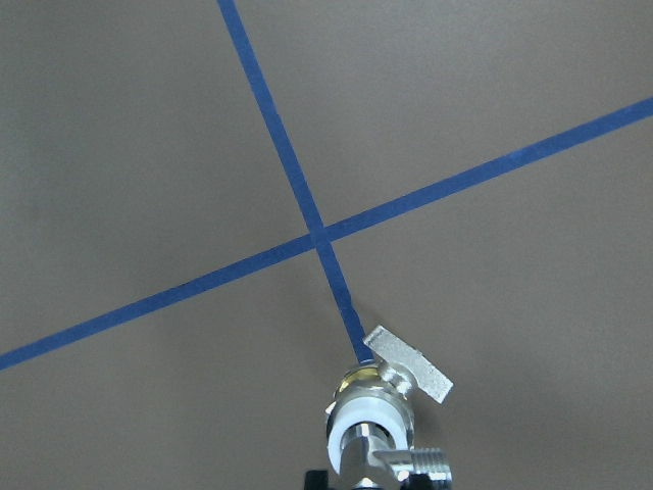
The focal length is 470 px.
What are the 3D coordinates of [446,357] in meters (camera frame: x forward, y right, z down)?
(0.284, 0.072, 0.069)

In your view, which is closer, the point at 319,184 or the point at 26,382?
the point at 319,184

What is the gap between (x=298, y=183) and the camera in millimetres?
296

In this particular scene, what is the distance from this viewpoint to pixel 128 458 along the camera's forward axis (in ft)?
1.028

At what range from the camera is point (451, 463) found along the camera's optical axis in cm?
28.3

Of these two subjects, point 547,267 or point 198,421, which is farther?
point 198,421

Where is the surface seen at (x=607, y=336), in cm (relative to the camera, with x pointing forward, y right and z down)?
(27.1, 16.2, 5.4)

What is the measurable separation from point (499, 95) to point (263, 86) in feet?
0.474

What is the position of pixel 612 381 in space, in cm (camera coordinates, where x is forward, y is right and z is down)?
(27.0, 16.5, 8.0)

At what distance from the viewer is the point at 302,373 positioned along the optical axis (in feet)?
0.972

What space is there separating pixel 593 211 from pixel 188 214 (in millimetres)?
247

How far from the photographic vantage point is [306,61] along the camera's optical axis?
296 mm

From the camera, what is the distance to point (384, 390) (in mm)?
226

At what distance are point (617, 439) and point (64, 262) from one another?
14.30 inches

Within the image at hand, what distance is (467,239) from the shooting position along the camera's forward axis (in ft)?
0.925

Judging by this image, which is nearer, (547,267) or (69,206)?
(547,267)

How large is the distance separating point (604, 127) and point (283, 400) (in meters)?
0.252

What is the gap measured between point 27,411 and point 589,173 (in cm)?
39.6

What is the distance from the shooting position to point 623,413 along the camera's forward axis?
269 mm

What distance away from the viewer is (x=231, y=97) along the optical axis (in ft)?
0.994

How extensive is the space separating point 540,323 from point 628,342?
0.049 m
